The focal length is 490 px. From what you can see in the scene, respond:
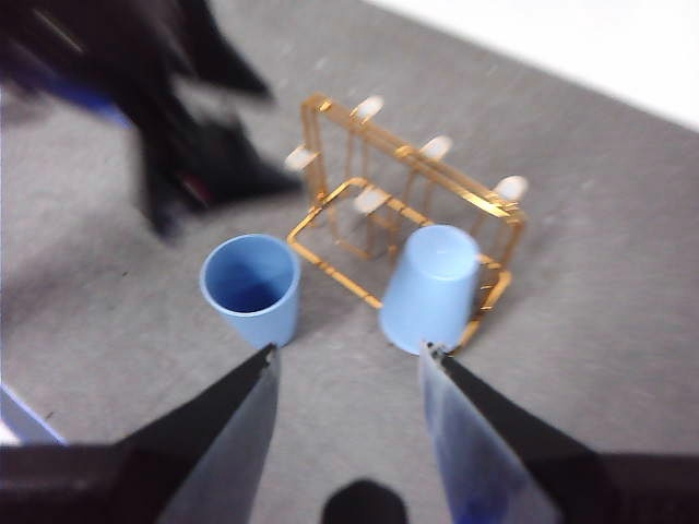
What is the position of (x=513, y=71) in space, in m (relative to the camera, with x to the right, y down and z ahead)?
(0.236, -0.286, 0.748)

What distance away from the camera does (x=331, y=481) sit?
17.10 inches

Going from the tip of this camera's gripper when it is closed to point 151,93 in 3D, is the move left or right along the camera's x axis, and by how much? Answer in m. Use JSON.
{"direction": "left", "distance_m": 0.094}

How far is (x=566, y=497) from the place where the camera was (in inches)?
2.56

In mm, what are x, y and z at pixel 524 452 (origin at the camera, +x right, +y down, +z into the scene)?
(27, 31, 80)

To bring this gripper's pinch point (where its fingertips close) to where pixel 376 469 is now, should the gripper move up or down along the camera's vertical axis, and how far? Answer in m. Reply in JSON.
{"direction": "down", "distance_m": 0.161}

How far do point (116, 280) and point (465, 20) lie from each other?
0.633 metres

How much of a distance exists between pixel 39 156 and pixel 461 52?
0.618 metres

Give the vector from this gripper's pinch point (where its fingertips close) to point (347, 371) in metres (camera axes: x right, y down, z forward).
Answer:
(-0.010, 0.085, 0.356)

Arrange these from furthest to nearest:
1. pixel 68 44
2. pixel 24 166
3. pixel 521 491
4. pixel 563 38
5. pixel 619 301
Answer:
pixel 563 38 > pixel 24 166 > pixel 619 301 > pixel 68 44 > pixel 521 491

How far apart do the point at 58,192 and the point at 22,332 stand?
18.9 cm

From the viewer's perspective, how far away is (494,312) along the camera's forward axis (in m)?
0.527

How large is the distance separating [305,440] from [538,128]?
0.510m

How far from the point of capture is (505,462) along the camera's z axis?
0.082 meters

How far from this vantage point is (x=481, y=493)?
9.1 cm

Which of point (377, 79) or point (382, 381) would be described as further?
point (377, 79)

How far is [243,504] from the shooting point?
101 millimetres

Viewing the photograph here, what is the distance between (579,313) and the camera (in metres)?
0.528

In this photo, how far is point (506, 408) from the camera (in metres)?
0.095

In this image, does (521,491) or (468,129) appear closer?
(521,491)

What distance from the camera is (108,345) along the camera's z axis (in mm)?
499

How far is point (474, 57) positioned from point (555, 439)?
78.0 centimetres

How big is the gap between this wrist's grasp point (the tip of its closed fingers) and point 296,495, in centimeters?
34.8

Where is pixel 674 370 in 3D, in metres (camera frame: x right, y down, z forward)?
(0.316, 0.110, 0.494)

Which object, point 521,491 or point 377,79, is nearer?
point 521,491

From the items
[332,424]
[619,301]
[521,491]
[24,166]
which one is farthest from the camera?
[24,166]

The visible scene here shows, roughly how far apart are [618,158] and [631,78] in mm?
134
